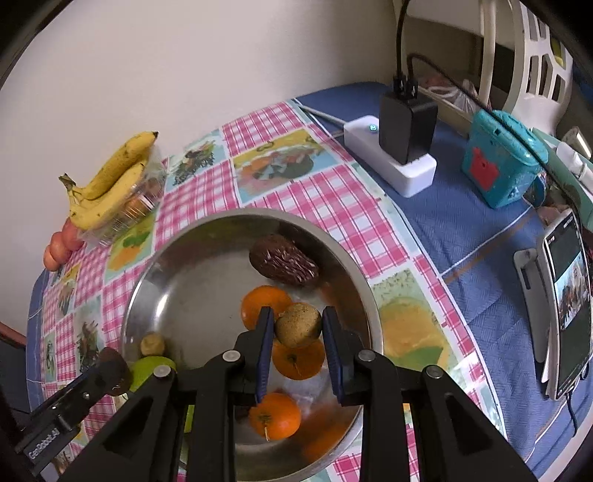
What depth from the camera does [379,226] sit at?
191 mm

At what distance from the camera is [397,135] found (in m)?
0.170

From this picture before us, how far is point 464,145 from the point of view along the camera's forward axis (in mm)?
222

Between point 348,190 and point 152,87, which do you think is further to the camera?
point 152,87

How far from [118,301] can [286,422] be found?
25.7cm

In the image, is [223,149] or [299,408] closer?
[299,408]

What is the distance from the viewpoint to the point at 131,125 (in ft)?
0.954

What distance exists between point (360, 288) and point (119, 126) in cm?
47.6

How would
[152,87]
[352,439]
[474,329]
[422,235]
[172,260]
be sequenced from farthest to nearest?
[152,87]
[172,260]
[422,235]
[474,329]
[352,439]

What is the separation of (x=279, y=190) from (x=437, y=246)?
0.166m

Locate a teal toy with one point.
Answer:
[500, 159]

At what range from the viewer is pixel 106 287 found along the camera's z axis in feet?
0.801

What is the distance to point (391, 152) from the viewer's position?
0.639 ft

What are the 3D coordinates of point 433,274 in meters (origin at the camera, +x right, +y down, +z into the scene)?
(0.116, 0.017, 0.164)

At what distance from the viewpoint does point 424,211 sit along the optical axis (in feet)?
0.624

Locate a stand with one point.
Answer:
[536,315]

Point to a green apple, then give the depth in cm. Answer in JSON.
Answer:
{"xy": [146, 369], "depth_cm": 14.6}

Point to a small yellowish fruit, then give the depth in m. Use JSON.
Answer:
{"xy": [152, 343], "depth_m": 0.174}

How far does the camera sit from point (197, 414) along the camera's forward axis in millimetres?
47

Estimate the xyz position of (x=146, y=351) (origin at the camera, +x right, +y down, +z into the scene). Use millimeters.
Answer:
(-142, 92, 169)

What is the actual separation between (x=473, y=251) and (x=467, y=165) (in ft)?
0.362

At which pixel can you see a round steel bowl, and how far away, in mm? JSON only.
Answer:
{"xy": [178, 267], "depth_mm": 211}

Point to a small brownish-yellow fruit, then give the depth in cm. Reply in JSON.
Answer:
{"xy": [298, 324], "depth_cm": 10.7}
